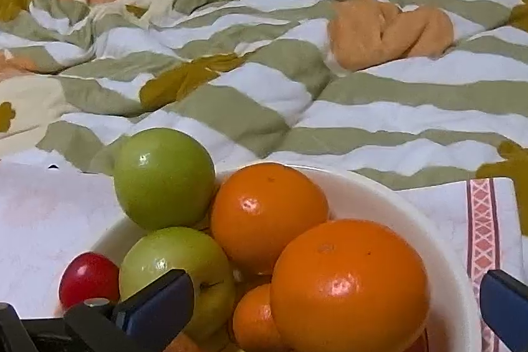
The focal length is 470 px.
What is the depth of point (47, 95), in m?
0.715
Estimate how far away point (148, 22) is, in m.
0.949
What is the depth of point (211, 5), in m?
0.998
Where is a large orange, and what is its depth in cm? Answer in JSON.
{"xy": [350, 291], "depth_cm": 14.2}
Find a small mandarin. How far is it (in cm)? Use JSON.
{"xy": [259, 320], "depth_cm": 17.9}
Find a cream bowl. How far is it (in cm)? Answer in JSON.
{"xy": [442, 254], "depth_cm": 20.5}
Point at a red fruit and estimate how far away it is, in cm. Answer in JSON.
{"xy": [88, 280], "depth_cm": 19.2}
